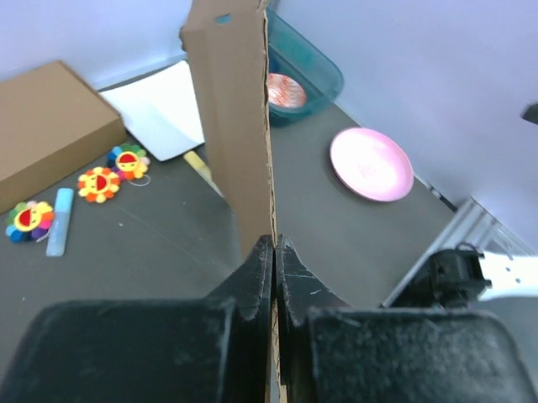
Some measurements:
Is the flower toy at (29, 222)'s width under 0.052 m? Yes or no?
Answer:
no
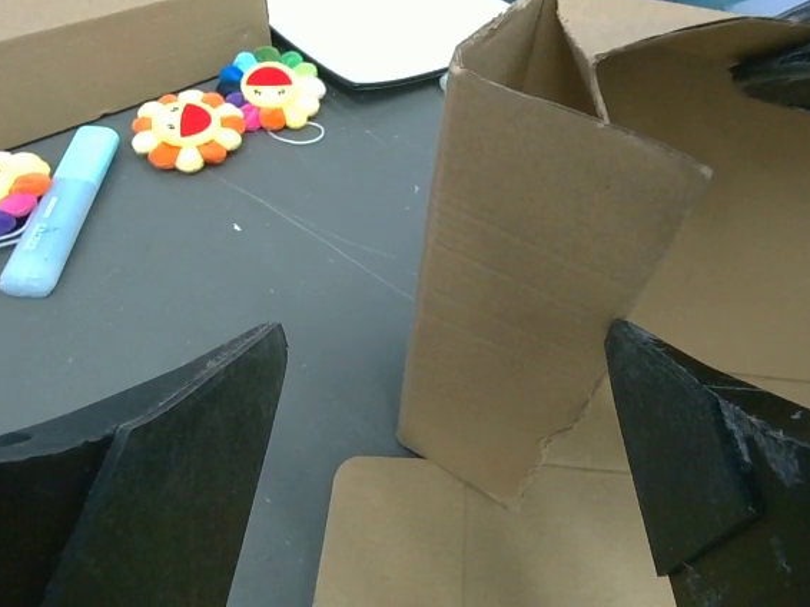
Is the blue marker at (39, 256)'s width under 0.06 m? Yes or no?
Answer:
yes
